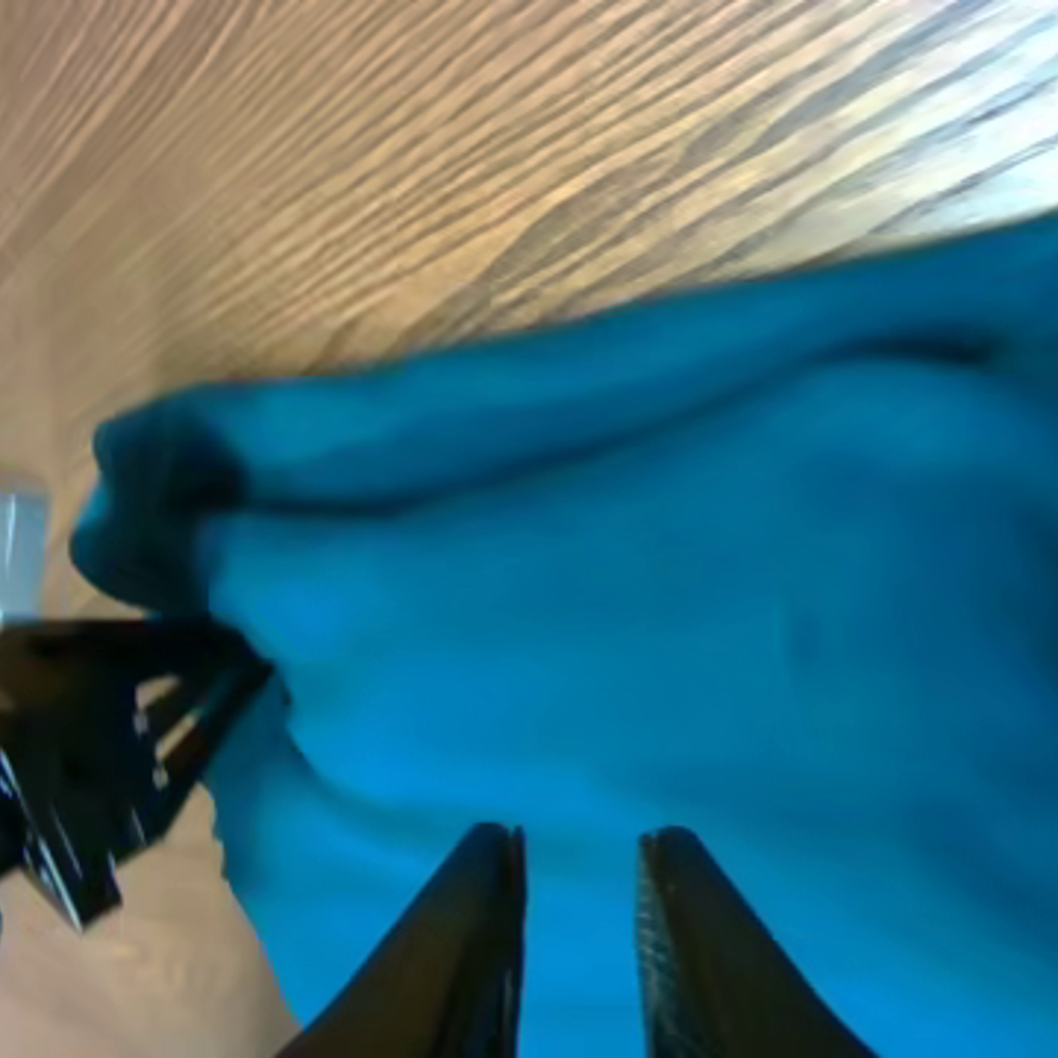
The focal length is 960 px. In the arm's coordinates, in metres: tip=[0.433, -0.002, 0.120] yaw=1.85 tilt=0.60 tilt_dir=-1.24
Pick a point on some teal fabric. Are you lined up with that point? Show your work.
Teal fabric: pixel (733, 559)
Where the gripper would land, going straight down: (919, 492)
Error right in the image ≈ -0.036 m
Error up in the image ≈ -0.025 m
Image right, in the arm's axes = (cos(yaw), sin(yaw)) = (cos(1.85), sin(1.85)) = (-0.276, 0.961)
Image up, in the arm's axes = (-sin(yaw), cos(yaw)) = (-0.961, -0.276)
Move = error right * image right + error up * image up = -0.036 * (-0.276, 0.961) + (-0.025) * (-0.961, -0.276) = (0.034, -0.028) m
New position = tip + move = (0.433, -0.002) + (0.034, -0.028) = (0.467, -0.030) m
Distance to move = sqrt(0.034^2 + (-0.028)^2) = 0.044 m
Lined up (within 0.02 m)? 0.044 >= 0.02, so no
